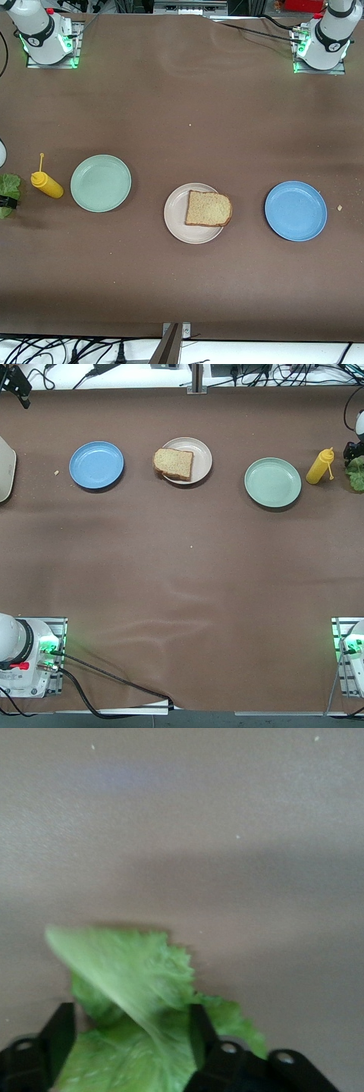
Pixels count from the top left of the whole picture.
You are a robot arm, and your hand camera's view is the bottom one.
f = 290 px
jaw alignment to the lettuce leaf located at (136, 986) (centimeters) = right by 0.3, then up by 2.7
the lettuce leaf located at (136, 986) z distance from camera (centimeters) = 13.8
